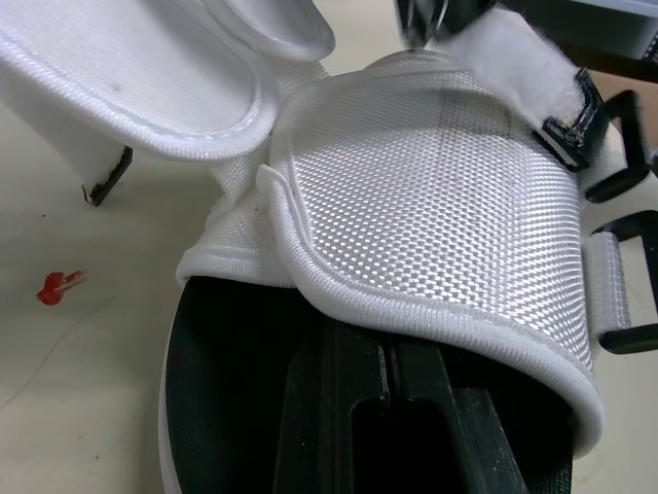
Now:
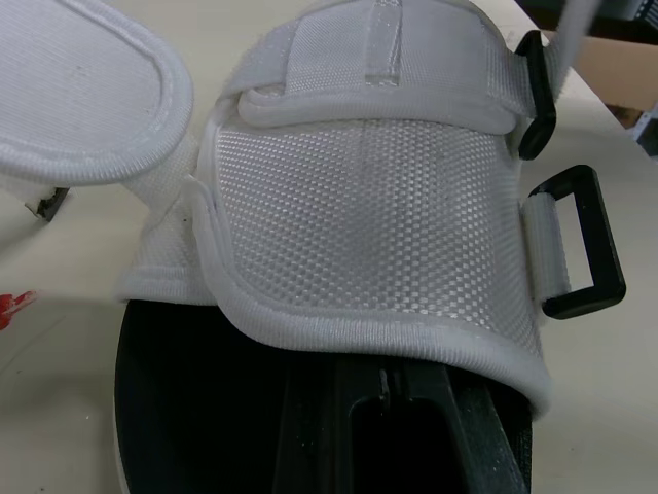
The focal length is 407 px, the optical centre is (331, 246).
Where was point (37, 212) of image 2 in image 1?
[90, 195]
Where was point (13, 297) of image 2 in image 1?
[64, 276]
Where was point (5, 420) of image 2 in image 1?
[59, 390]
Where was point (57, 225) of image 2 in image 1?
[105, 211]
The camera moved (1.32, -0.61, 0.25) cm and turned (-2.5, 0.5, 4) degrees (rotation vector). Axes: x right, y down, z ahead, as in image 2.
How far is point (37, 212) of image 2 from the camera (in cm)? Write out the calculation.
Same point in image 1: (90, 195)
Lens distortion: small
With the camera's turn undone = (90, 195) rotated by (2.5, -0.5, -4) degrees = (80, 194)
Disparity in x = 80 - 37 = 43 px
Pixels from centre = 80 - 331 = -251 px
Depth = (focal length * move right - pixels from centre * move ahead) / disparity = (407 * 1.32 - (-251) * 0.25) / 43 = (537.24 - (-62.75)) / 43 = 599.99 / 43 = 14.0 cm
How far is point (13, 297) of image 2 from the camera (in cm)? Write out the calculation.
Same point in image 1: (64, 276)
Lens distortion: small
With the camera's turn undone = (64, 276) rotated by (2.5, -0.5, -4) degrees = (62, 277)
Disparity in x = 62 - 13 = 49 px
Pixels from centre = 62 - 331 = -269 px
Depth = (focal length * move right - pixels from centre * move ahead) / disparity = (407 * 1.32 - (-269) * 0.25) / 49 = (537.24 - (-67.25)) / 49 = 604.49 / 49 = 12.3 cm
